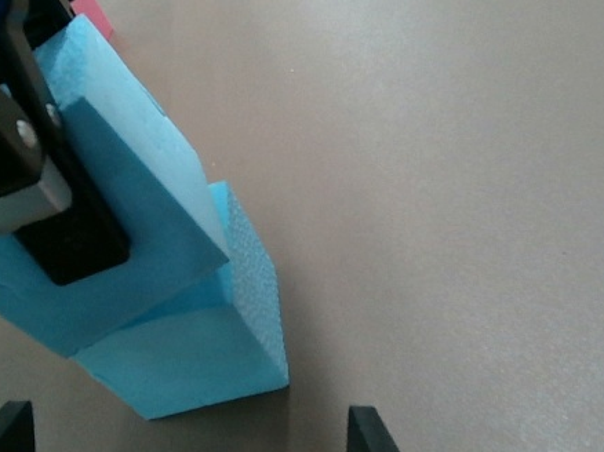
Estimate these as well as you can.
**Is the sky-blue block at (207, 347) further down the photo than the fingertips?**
no

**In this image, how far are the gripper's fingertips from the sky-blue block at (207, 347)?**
0.025 m

